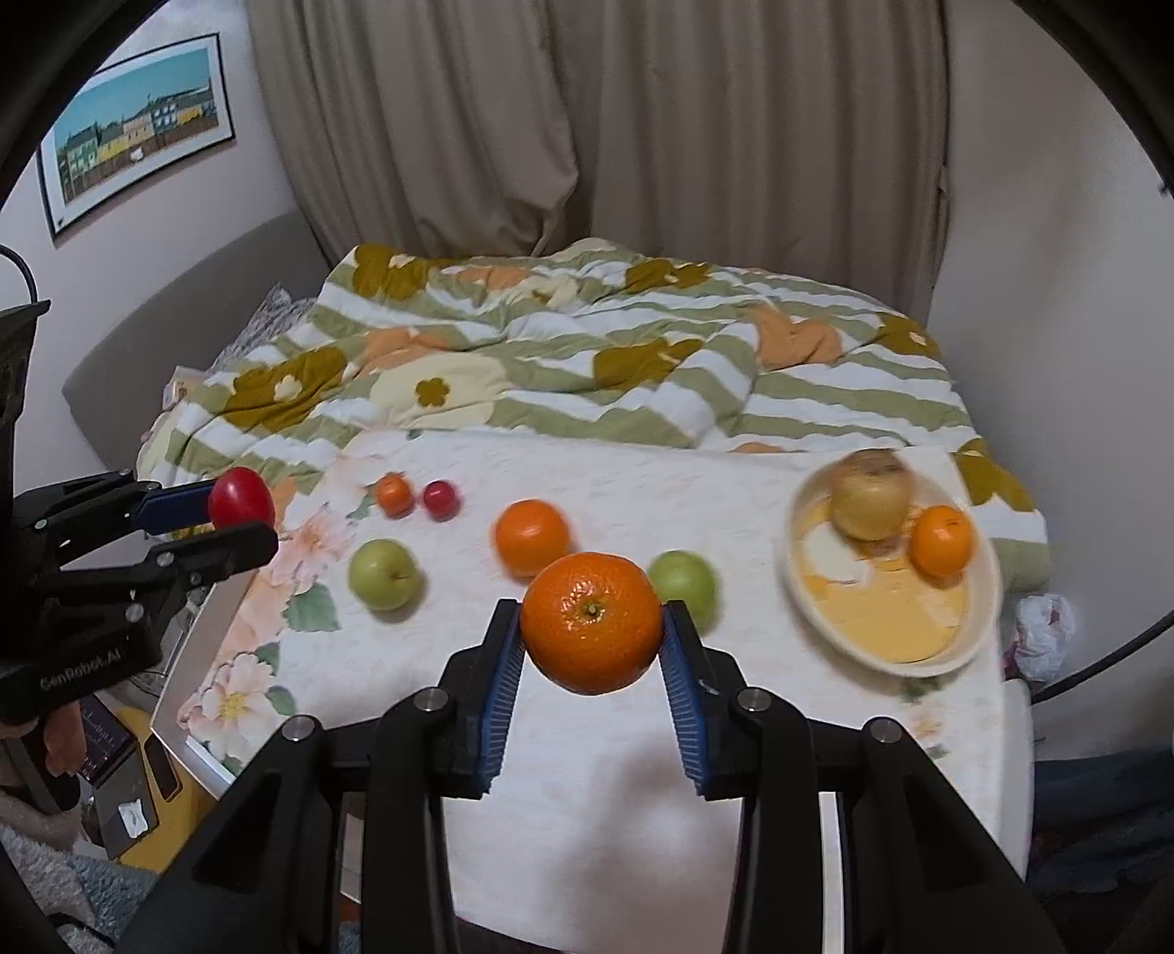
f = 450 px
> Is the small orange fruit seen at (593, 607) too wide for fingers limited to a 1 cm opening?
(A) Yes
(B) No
(A)
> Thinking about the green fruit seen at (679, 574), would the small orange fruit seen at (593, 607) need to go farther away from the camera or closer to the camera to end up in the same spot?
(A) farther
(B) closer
(A)
